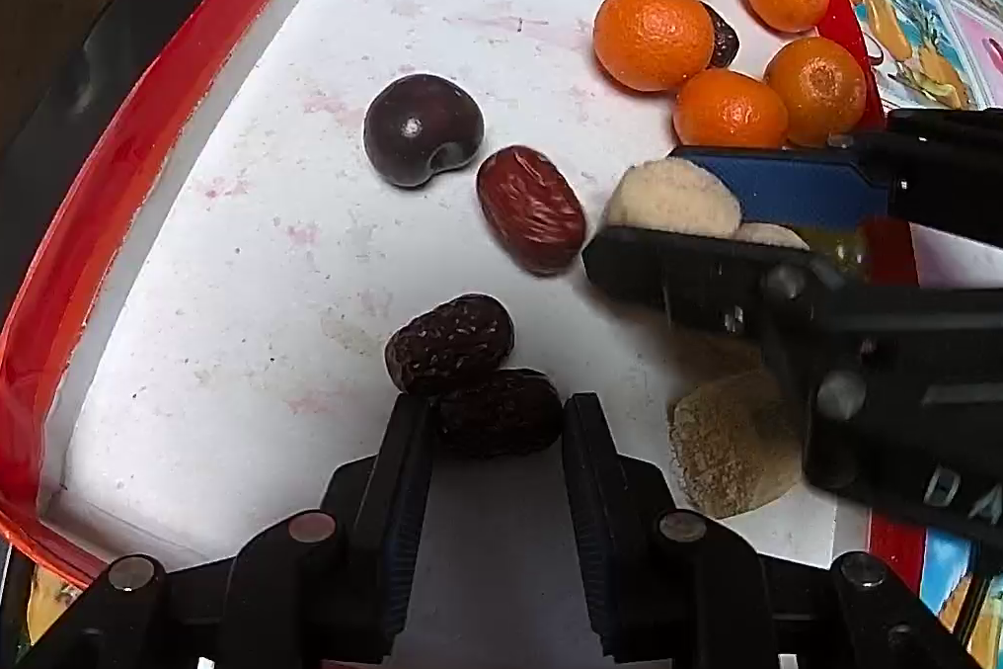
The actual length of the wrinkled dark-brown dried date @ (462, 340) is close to 2.8 centimeters.
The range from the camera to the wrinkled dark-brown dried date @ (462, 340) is 12.3 centimeters.
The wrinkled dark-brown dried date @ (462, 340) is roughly 1.7 centimeters across.
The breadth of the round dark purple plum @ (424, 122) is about 3.0 centimeters.
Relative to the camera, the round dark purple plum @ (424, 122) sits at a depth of 14.1 centimeters.
